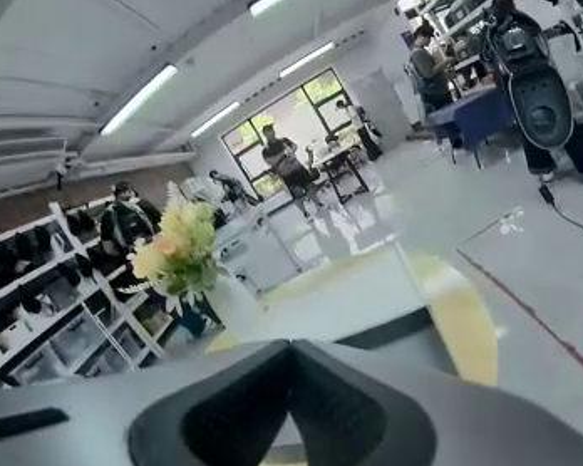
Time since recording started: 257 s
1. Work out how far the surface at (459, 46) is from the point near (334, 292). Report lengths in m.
about 3.69 metres
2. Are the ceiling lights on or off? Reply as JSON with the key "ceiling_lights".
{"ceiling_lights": "on"}
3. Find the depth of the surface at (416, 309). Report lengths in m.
about 0.25 metres
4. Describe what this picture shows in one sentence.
A tilted view from a gripper camera shows a bright workshop-like room with a vase of flowers on a table, shelves on the left, and several people in the background.
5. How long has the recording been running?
257 seconds
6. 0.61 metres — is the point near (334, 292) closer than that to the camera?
yes
